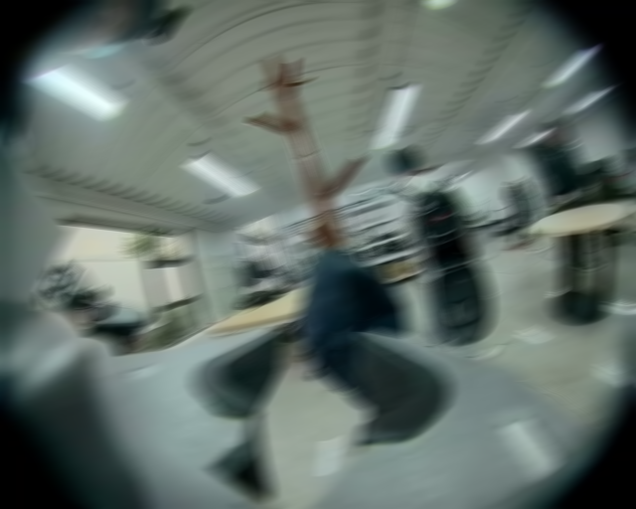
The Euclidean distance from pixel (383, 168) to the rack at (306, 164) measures 4.28 m.
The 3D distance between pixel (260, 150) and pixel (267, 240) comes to 3.16 m.
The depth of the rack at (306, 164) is 0.25 m.
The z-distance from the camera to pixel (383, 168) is 3.53 m.
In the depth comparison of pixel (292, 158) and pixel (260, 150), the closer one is pixel (260, 150).
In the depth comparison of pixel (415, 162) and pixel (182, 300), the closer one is pixel (415, 162).
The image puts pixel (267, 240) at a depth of 4.79 m.
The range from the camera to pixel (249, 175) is 2.38 m.
